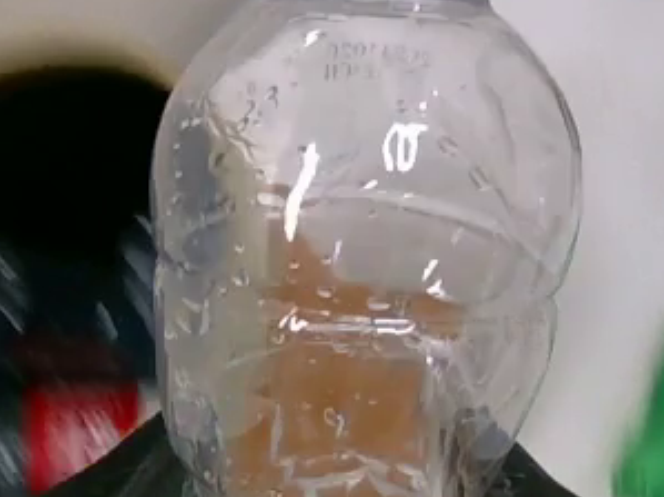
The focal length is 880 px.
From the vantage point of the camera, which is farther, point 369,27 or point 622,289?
point 622,289

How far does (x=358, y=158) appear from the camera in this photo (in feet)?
0.351

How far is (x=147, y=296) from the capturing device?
403 mm

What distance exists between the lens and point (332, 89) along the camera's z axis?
0.352 ft

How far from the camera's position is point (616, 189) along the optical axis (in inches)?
21.04

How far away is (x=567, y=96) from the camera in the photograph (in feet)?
1.926

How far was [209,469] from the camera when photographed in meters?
0.116

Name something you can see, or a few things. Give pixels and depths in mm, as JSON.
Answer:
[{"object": "red label", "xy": [69, 429], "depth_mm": 385}]

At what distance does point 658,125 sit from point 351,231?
1.616 ft

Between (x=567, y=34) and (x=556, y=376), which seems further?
(x=567, y=34)

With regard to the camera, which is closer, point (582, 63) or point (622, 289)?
point (622, 289)

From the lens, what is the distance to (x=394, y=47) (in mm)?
108

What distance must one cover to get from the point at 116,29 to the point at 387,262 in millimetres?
625

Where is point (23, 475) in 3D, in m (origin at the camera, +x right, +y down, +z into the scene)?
(-0.134, 0.099, 0.375)

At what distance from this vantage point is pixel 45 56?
0.346 meters

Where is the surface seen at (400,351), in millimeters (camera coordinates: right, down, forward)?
(9, 13, 109)

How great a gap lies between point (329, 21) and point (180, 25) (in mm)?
650
